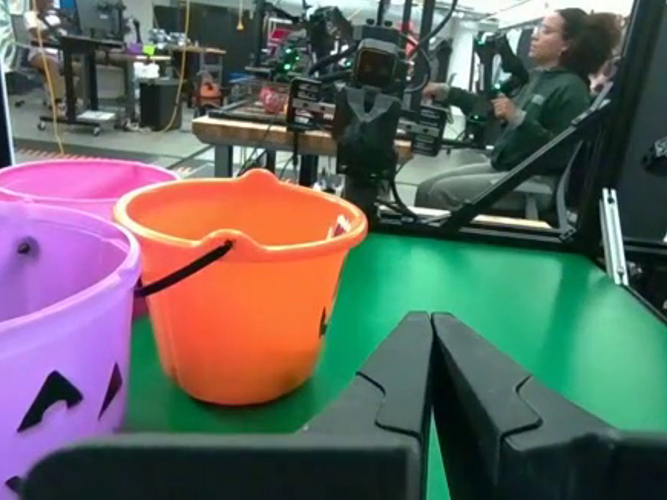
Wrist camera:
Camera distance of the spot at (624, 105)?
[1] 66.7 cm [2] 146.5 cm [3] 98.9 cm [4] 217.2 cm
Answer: 1
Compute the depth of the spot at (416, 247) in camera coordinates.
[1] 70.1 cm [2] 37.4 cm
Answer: 1
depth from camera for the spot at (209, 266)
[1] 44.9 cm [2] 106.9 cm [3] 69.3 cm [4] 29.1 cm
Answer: 4
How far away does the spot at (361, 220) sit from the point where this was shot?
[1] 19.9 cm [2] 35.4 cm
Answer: 2
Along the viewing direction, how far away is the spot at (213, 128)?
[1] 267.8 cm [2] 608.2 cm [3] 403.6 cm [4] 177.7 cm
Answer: 4
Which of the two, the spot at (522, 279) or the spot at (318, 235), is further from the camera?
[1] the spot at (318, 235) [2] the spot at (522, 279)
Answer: 2
